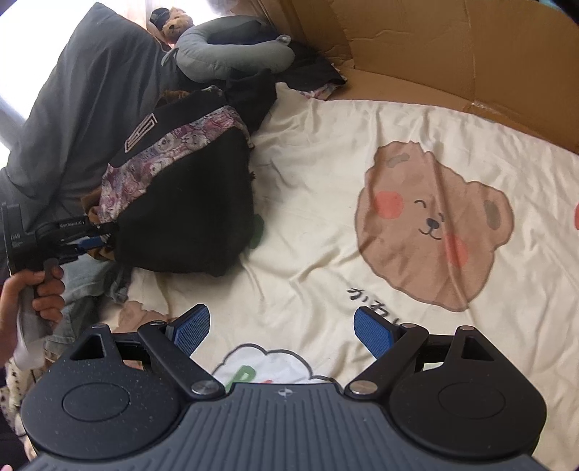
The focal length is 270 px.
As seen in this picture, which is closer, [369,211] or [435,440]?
[435,440]

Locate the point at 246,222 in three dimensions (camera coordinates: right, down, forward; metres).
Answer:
(-0.049, -0.031, 0.342)

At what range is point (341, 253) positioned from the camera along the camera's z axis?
0.936ft

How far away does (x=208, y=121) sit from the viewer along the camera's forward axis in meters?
0.342

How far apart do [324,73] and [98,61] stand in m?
0.500

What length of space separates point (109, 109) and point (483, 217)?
69.6 cm

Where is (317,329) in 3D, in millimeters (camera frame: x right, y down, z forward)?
(31, 80, 257)

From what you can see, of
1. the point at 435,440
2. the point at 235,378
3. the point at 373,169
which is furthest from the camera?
the point at 373,169

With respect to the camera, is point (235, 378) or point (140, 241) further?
point (140, 241)

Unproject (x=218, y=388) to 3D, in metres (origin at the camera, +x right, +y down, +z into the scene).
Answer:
(-0.016, 0.033, 0.057)

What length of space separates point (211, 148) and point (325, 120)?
0.186 meters

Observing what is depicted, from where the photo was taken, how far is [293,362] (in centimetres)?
25.1

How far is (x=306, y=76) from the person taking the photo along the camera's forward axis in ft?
1.525

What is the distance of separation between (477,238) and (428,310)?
0.091m

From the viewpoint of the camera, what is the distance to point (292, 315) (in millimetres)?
276

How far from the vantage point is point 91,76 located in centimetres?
38.8

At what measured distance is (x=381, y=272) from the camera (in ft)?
0.839

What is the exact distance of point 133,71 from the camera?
44.2 cm

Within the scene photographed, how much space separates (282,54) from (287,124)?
18.8 cm

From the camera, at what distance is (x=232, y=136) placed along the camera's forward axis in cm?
34.0

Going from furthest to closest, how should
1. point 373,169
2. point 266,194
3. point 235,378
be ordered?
point 266,194 > point 373,169 > point 235,378

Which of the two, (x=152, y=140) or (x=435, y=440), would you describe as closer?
(x=435, y=440)

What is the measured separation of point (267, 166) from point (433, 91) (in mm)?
324
